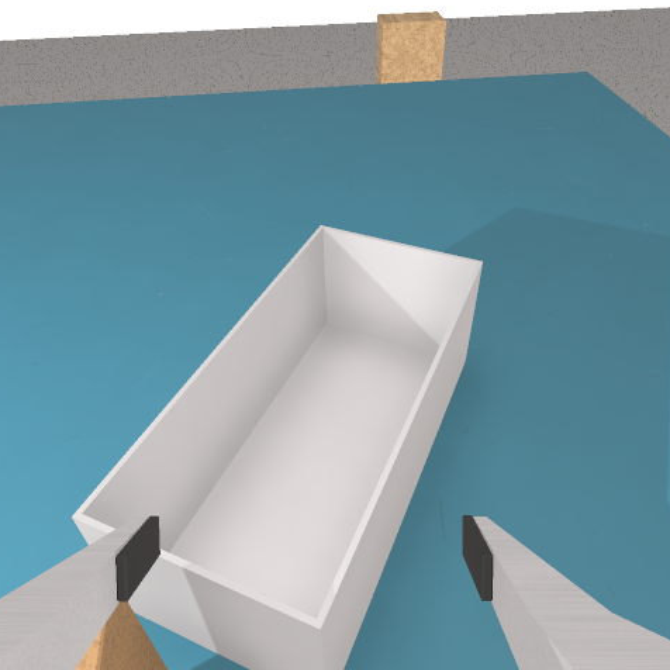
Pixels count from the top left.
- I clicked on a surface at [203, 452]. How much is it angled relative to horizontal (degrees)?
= 90
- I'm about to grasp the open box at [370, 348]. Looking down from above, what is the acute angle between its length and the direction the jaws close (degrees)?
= 67
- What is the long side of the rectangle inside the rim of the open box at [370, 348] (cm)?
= 22.6
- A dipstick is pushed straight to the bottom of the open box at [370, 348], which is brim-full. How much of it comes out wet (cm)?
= 8.2
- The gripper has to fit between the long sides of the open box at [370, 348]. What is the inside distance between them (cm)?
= 10.3
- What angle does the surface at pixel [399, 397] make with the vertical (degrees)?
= 90
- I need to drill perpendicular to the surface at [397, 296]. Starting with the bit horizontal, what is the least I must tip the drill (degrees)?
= 0
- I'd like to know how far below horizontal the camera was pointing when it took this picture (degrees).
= 42
